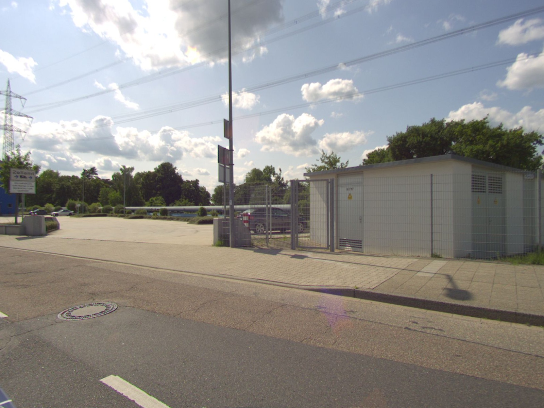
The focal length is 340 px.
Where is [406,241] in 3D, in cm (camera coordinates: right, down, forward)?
(400, 108, 1050)

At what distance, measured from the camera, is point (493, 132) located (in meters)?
51.8

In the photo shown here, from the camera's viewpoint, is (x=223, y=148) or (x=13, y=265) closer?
(x=13, y=265)

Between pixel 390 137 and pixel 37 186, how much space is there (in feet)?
182

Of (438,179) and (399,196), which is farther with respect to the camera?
(399,196)

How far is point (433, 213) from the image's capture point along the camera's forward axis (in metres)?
9.85

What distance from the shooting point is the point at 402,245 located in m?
10.6

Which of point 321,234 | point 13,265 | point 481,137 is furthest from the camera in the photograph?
point 481,137

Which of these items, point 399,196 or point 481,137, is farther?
point 481,137

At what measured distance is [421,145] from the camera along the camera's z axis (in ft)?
190

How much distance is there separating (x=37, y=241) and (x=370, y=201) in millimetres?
13081

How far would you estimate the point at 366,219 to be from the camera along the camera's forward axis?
11.7 meters

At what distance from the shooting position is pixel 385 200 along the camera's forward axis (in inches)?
435

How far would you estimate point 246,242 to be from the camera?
39.4ft

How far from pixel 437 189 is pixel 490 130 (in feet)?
178

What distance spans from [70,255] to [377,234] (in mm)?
9670

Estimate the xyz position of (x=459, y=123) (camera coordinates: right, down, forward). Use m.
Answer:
(28.27, -11.85, 53.69)

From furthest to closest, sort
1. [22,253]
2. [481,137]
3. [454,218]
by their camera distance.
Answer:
[481,137], [22,253], [454,218]

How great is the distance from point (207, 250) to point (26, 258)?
5.14 meters

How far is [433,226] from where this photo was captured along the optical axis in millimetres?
9879

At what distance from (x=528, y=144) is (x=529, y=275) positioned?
5754 cm

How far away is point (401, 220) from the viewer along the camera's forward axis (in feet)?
34.8

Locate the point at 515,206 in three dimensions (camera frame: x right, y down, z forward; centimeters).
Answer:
(791, 8, 1171)
